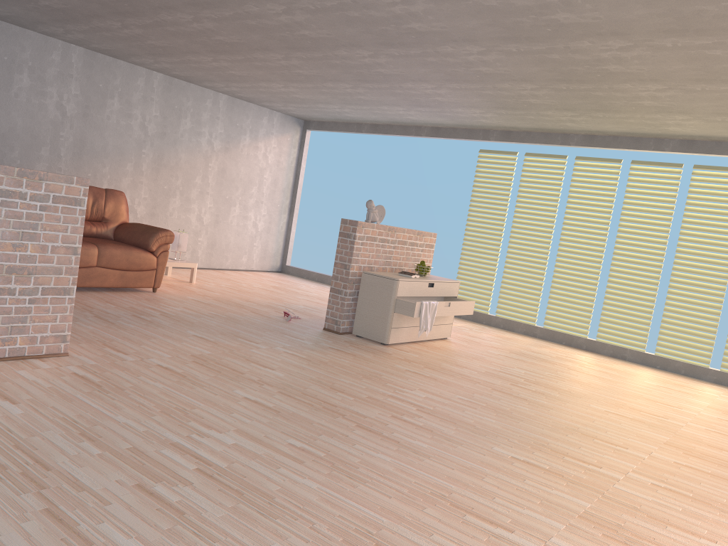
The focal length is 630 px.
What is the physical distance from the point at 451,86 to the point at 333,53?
1.22m

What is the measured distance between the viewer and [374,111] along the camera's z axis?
26.9 ft

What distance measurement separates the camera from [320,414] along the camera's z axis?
3.43 metres

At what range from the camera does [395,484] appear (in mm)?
2676

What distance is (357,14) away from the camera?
4.37 metres

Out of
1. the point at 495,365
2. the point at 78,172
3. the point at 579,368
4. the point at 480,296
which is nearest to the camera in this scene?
the point at 495,365

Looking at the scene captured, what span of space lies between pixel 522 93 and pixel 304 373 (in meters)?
3.42

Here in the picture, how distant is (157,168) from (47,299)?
487 cm

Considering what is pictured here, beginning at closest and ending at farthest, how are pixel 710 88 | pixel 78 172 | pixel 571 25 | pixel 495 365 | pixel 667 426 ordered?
pixel 571 25 < pixel 667 426 < pixel 710 88 < pixel 495 365 < pixel 78 172

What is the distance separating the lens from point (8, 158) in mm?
6706

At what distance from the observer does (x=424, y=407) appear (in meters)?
3.89

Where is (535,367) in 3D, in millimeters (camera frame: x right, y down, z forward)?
(1567, 866, 5755)

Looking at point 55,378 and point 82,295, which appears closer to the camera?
point 55,378

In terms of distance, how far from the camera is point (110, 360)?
12.4ft

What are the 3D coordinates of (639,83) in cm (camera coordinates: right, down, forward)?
(215, -148, 491)

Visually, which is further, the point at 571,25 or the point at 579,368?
the point at 579,368

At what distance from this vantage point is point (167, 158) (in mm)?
8231

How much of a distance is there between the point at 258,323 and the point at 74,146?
11.2ft

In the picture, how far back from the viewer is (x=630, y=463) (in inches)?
137

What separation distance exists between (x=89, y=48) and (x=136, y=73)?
2.15ft

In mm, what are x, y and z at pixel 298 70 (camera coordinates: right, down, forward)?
(-664, -2072, 6435)

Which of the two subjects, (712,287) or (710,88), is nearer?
(710,88)

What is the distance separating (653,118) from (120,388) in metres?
5.27
